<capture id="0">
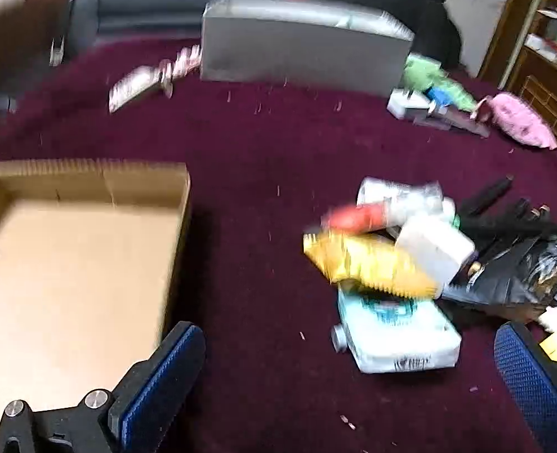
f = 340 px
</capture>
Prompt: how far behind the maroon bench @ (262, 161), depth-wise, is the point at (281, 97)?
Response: Roughly 10.2cm farther from the camera.

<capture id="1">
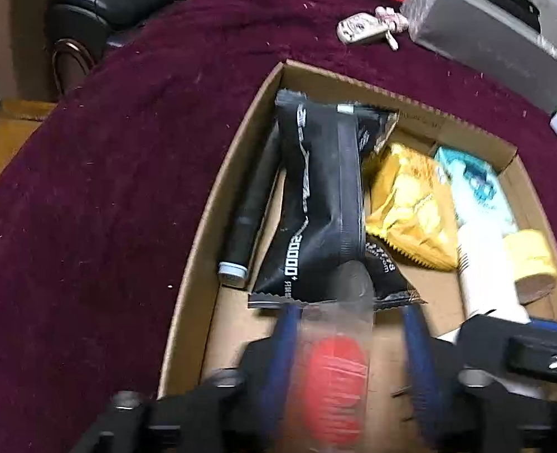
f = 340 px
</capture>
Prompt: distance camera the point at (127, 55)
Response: About 22.8cm from the camera.

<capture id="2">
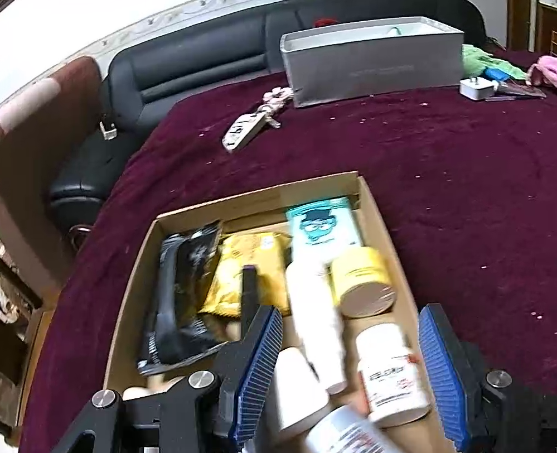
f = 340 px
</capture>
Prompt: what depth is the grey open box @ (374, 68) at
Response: That's 46.9cm.

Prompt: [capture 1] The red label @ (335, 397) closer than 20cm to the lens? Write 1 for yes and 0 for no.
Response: 1

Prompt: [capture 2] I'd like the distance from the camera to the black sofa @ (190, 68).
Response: Around 137.2cm.

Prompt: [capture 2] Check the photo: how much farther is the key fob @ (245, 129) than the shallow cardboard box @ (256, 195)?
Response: My estimate is 16.2cm.

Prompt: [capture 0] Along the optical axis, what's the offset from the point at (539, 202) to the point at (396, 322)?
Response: Close to -16.9cm.

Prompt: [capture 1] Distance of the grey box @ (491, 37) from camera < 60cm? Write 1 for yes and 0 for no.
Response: 1

